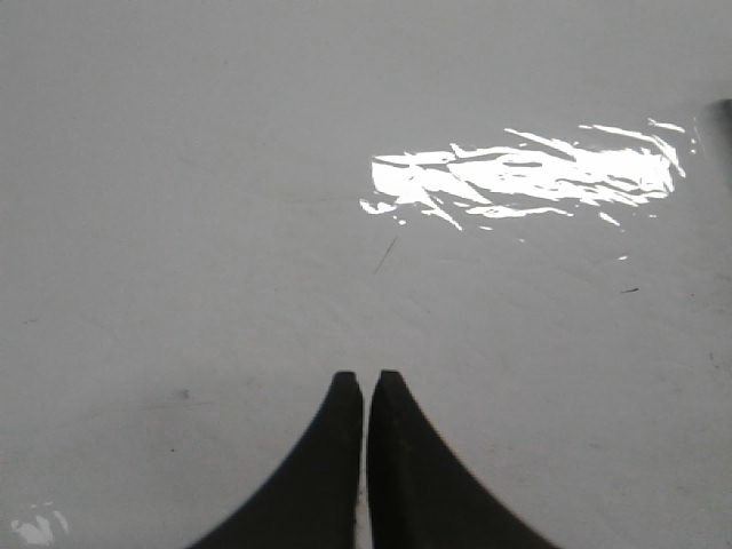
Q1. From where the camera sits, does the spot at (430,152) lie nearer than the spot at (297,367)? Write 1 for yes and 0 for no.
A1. 0

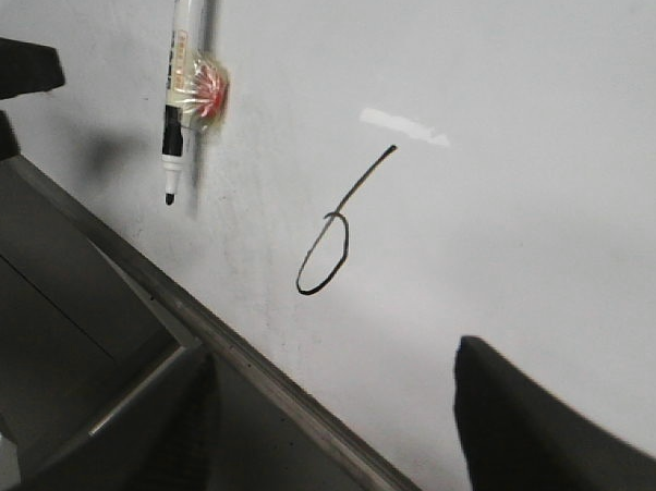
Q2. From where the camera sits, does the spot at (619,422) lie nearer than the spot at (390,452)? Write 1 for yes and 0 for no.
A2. 1

